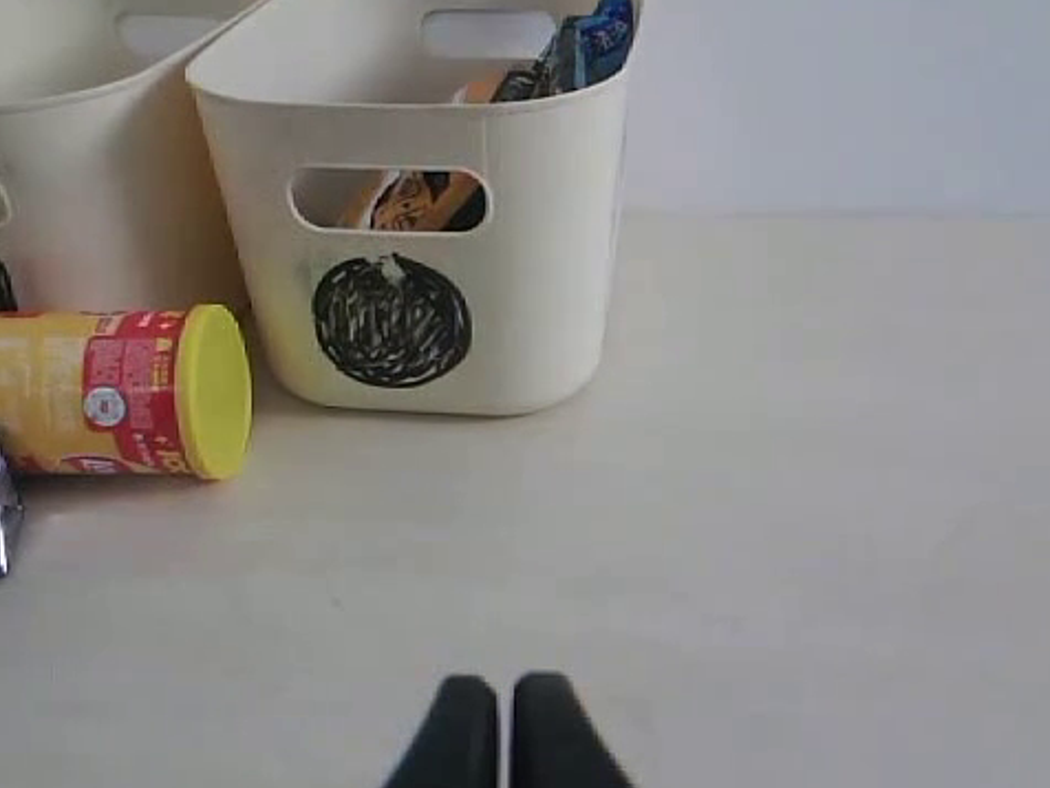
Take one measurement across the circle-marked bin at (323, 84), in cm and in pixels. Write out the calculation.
Physical size: about 16.1 cm
Edges: (226, 195), (618, 195)
Size in the image = 618 - 226 = 392 px
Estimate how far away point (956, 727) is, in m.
0.337
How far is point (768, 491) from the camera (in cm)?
43.7
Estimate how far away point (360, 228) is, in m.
0.457
